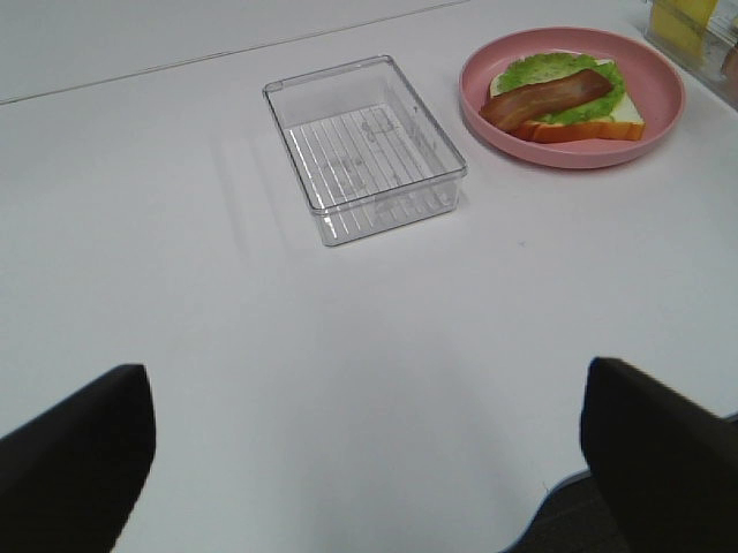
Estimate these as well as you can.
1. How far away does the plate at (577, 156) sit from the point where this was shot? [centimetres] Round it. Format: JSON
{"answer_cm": 50}
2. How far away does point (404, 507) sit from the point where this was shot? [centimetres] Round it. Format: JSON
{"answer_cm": 34}
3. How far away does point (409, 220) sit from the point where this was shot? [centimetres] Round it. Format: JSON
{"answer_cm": 48}
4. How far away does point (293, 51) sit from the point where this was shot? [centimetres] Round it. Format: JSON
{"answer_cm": 68}
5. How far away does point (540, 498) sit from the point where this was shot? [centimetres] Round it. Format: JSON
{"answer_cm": 34}
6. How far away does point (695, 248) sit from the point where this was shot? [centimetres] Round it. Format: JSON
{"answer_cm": 45}
